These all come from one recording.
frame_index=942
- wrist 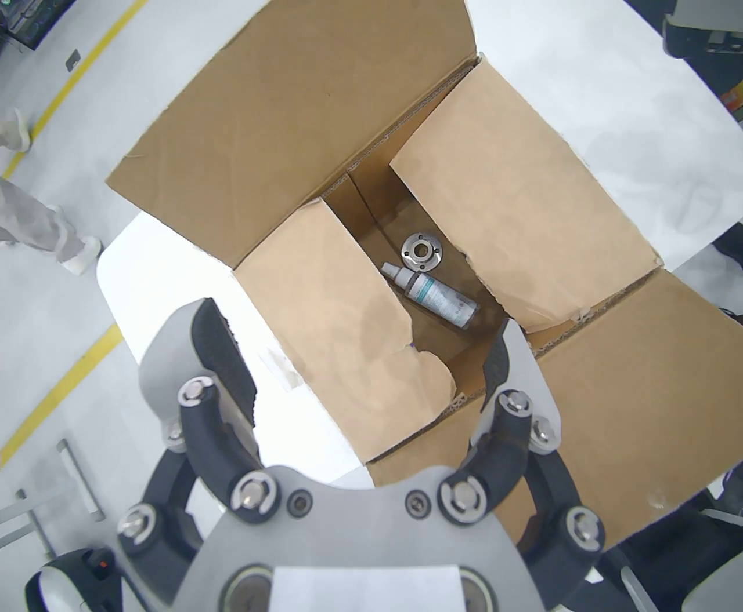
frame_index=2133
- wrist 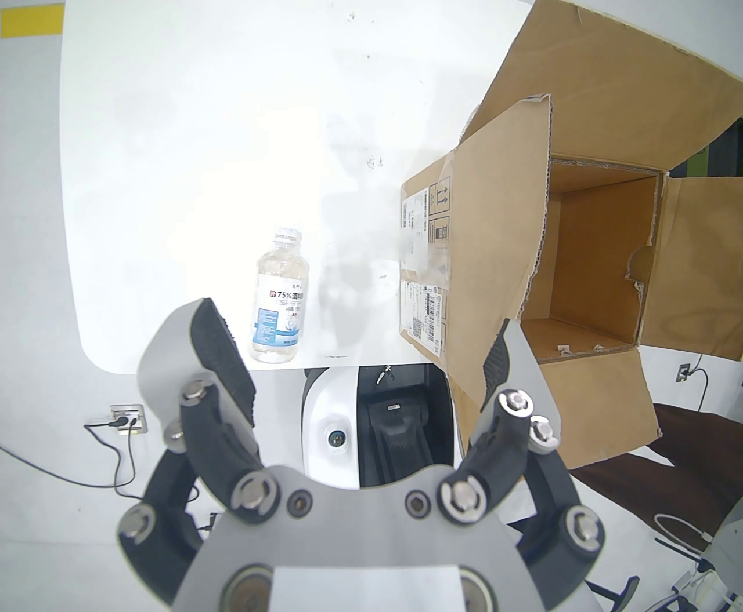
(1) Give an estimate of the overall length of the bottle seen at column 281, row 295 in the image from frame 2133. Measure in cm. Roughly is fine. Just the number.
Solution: 18
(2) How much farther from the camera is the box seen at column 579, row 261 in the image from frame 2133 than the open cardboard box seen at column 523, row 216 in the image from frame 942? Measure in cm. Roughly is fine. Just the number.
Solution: 20
